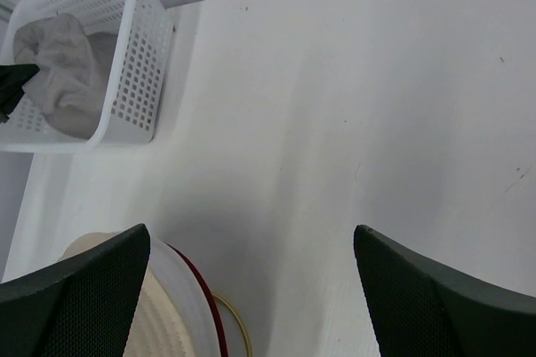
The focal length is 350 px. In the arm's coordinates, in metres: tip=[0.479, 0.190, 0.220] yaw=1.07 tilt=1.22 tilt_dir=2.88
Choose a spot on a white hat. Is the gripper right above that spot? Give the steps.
White hat: pixel (175, 354)
Spot straight below the gripper: (373, 254)
Error right in the image ≈ -0.087 m
Error up in the image ≈ -0.067 m
Image right, in the arm's axes = (cos(yaw), sin(yaw)) = (cos(1.07), sin(1.07)) = (0.480, 0.877)
Image up, in the arm's axes = (-sin(yaw), cos(yaw)) = (-0.877, 0.480)
Move = error right · image right + error up · image up = -0.087 · (0.480, 0.877) + (-0.067) · (-0.877, 0.480) = (0.017, -0.108) m
New position = tip + move = (0.479, 0.190) + (0.017, -0.108) = (0.496, 0.082) m
Distance to move = √(0.017² + (-0.108)²) = 0.109 m
Lined up (within 0.02 m)? 0.109 ≥ 0.02, so no
